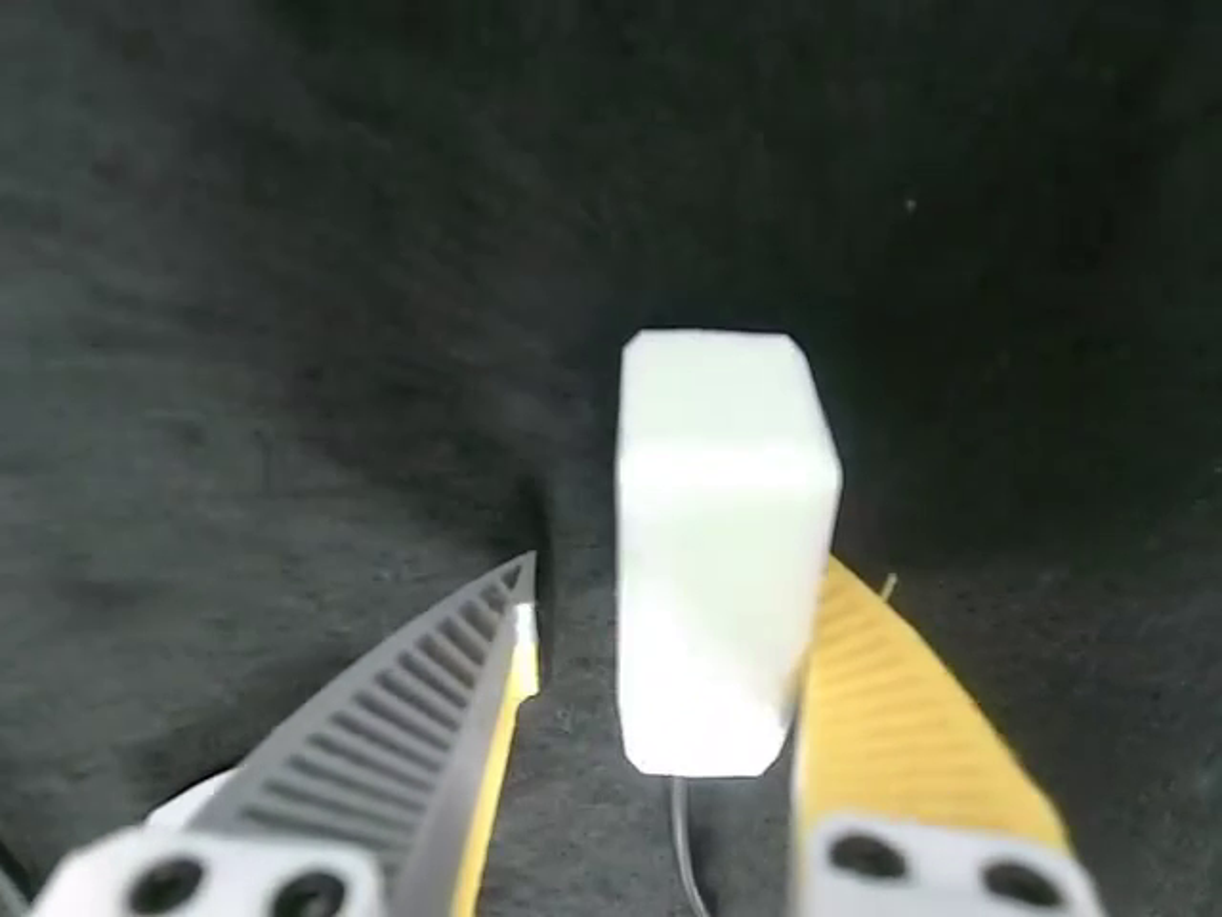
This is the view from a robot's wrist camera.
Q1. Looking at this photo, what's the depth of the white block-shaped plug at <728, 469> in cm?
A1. 8.2 cm

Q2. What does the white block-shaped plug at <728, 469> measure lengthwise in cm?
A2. 5.4 cm

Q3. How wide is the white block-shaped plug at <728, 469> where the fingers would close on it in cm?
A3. 2.1 cm

